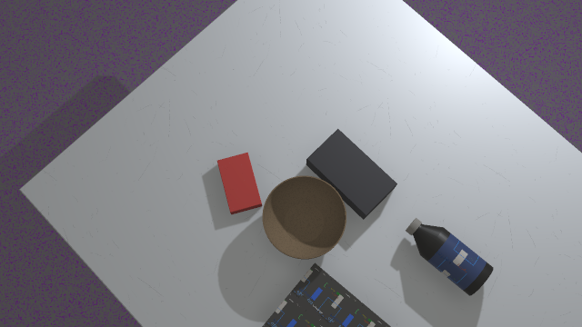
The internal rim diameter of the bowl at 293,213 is 14.0 cm.
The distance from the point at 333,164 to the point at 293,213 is 11.4 cm.
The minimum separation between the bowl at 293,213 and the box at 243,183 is 1.8 cm.
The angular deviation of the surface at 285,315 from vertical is 90°.
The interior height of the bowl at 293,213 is 6.1 cm.
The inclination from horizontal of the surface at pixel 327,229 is 40°.
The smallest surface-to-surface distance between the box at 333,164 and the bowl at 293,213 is 1.0 cm.
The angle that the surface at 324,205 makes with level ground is 42°.
